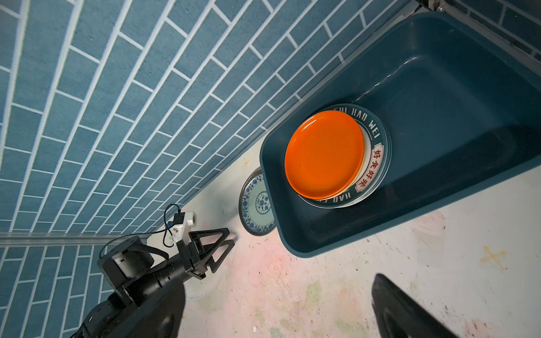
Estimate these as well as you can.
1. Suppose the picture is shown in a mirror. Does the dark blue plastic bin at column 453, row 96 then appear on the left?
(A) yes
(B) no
A
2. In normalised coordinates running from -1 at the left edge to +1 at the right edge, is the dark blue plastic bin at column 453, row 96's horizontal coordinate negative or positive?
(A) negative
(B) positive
B
